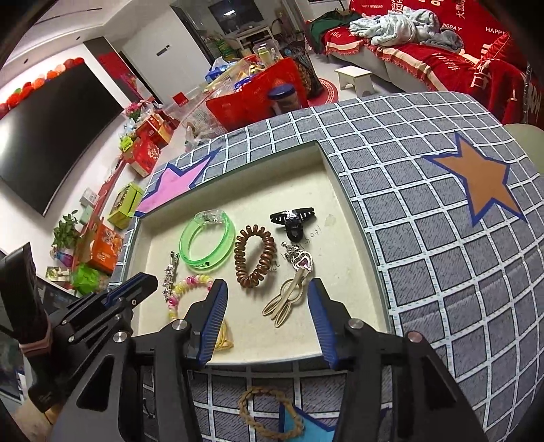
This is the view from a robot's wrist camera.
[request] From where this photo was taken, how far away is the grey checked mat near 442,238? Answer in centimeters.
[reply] It's roughly 14.1 cm from the lens.
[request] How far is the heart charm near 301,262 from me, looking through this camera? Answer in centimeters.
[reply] It's 18.2 cm away.
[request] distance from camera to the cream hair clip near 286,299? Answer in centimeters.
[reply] I'd say 17.1 cm.
